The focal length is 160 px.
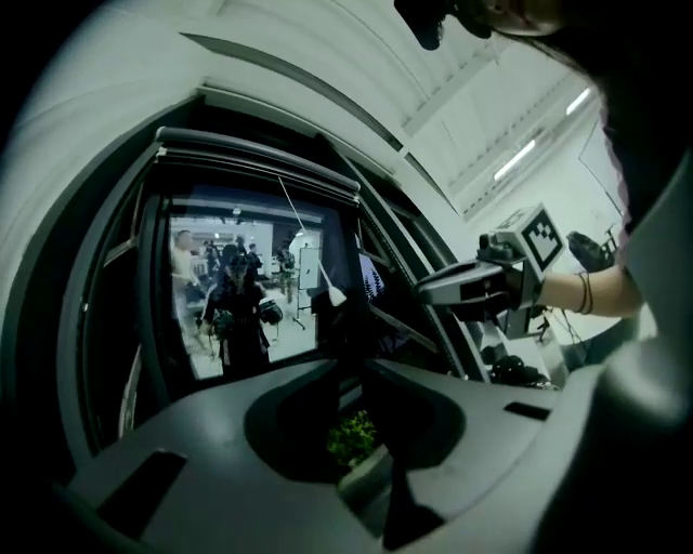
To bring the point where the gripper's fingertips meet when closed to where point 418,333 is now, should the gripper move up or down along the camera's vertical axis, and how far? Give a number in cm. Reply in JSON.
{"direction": "down", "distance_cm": 12.1}

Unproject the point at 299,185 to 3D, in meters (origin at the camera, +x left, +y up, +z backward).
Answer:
(0.155, 0.285, -0.458)

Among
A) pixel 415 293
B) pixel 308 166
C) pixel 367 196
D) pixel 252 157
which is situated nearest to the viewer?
pixel 415 293

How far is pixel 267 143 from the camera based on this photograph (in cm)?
82.4

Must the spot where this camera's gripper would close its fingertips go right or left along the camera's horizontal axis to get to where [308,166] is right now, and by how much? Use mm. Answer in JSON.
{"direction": "left", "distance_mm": 145}

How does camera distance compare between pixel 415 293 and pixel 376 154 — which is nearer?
pixel 415 293

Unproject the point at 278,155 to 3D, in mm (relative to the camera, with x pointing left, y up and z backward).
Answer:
(212, 367, -403)

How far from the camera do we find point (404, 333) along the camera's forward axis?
20.23 inches

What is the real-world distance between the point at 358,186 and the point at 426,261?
40.6cm

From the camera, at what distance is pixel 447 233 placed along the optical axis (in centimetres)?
116.6

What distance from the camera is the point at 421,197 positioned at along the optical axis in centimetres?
129.5

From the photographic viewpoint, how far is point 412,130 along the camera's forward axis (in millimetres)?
1286

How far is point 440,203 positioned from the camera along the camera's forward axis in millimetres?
1194

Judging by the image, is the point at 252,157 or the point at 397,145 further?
the point at 397,145

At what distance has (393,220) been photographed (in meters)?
0.571

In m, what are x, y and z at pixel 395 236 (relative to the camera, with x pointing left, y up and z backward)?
(-0.163, 0.144, -0.558)

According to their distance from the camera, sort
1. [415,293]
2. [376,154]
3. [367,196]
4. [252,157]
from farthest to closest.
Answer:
[376,154] > [367,196] > [252,157] > [415,293]

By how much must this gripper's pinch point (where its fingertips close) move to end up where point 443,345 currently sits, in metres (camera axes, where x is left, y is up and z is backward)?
(-0.254, -0.139, -0.292)

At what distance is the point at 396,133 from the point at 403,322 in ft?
5.650

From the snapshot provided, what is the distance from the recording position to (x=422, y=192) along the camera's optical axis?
128.4 centimetres

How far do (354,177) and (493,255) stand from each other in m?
0.689

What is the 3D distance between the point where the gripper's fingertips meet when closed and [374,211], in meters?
0.600

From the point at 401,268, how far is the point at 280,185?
0.447 m

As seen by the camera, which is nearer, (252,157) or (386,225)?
(252,157)

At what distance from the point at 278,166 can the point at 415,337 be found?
66.8 cm

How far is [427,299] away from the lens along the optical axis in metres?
0.189

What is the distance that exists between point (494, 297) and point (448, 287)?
61 millimetres
